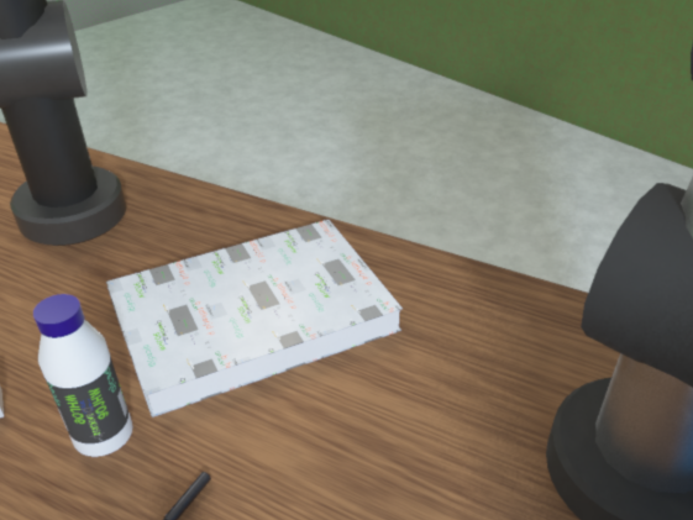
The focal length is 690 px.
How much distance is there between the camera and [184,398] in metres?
0.557

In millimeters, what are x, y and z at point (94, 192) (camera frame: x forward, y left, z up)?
(756, 275, 74)

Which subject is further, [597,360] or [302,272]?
[302,272]

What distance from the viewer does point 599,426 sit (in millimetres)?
482

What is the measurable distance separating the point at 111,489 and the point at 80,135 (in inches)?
15.15

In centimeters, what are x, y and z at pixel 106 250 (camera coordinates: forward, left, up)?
(73.1, 25.4, 1.0)

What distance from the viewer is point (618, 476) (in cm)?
46.4

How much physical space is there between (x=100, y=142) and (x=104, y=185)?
2146mm

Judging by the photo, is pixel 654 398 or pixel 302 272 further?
pixel 302 272

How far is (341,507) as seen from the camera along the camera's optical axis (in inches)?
19.10

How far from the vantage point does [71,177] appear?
720 millimetres

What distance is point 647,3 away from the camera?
2.424 metres

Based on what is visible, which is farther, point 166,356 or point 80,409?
point 166,356

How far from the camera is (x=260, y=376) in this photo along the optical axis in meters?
0.582

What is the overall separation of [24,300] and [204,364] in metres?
0.229

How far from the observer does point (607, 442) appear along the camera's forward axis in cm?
47.0

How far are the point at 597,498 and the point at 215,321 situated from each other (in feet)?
1.094
